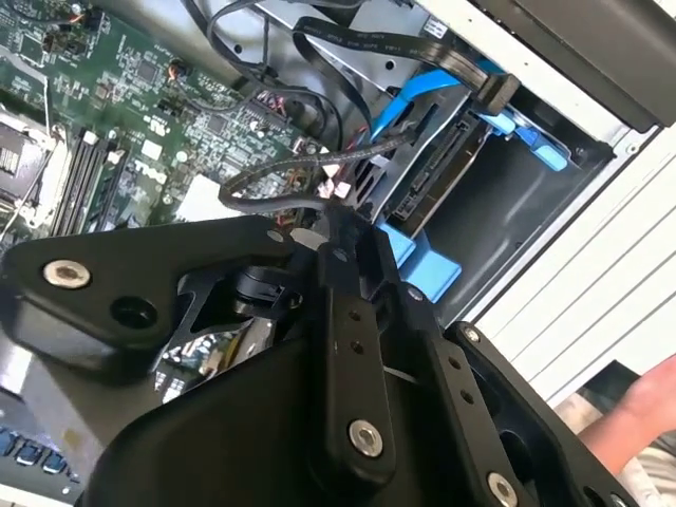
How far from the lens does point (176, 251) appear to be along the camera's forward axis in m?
0.088

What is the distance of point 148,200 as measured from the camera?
0.359m

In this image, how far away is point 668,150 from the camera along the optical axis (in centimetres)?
33.4

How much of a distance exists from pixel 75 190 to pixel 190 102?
0.122 meters

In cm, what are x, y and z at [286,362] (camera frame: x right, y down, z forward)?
(-1.0, 2.2, 8.3)

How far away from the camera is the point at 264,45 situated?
12.09 inches

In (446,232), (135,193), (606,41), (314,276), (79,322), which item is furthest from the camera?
(135,193)

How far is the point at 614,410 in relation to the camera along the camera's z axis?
60.0 centimetres

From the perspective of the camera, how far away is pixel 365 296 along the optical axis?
131 millimetres

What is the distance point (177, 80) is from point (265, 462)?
0.319 metres

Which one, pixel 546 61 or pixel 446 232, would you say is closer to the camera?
pixel 546 61

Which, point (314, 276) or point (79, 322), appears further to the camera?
point (314, 276)

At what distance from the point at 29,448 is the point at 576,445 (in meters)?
0.408

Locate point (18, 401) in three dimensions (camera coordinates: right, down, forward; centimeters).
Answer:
(-5.3, 2.5, 6.9)

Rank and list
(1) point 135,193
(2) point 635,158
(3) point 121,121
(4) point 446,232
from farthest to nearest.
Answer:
(1) point 135,193
(3) point 121,121
(4) point 446,232
(2) point 635,158

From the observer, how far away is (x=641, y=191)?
352 mm

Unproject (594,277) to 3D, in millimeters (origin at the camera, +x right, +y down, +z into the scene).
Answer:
(246, 24, 395)

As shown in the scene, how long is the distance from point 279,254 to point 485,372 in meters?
0.062

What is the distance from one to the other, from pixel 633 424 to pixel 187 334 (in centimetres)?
69.7

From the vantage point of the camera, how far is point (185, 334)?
0.095 m

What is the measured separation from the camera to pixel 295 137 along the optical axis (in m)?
0.333

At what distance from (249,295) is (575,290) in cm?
39.1
